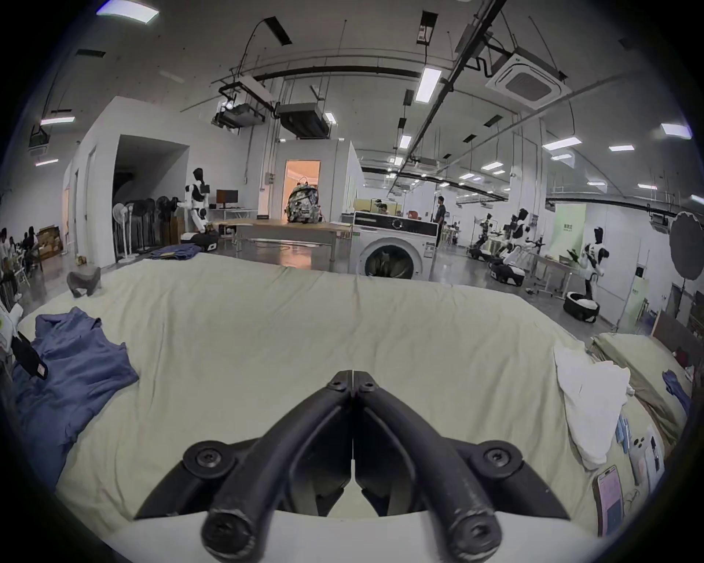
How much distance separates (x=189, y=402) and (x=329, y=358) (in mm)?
265

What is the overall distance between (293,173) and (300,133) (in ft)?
4.780

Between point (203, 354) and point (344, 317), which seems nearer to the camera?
point (203, 354)

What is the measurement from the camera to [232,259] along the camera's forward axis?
0.944 m

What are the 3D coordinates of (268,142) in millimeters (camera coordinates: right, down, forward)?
(-2494, -4181, 5060)

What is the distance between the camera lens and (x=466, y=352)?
41.7 centimetres

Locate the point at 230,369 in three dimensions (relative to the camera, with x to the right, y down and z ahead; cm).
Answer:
(-21.3, 15.4, 30.6)

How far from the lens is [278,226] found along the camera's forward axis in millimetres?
1218

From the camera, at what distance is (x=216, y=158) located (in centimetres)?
415.8

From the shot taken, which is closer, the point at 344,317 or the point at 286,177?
the point at 344,317

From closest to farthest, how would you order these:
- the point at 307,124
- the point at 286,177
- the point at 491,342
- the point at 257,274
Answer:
the point at 491,342 < the point at 257,274 < the point at 307,124 < the point at 286,177

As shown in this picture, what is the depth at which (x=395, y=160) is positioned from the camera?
23.337ft

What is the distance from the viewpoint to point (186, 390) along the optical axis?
0.765 feet

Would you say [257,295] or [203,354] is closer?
[203,354]

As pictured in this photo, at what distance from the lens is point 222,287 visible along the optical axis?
606mm

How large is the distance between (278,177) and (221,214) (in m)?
2.240

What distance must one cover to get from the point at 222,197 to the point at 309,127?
2983 millimetres

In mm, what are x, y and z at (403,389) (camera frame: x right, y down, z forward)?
(88, 183, 318)

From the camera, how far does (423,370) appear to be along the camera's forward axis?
362 mm

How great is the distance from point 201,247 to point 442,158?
8.463m

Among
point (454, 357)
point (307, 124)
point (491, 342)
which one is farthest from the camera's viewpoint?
point (307, 124)

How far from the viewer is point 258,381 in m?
0.298

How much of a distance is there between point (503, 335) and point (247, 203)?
6.555 meters
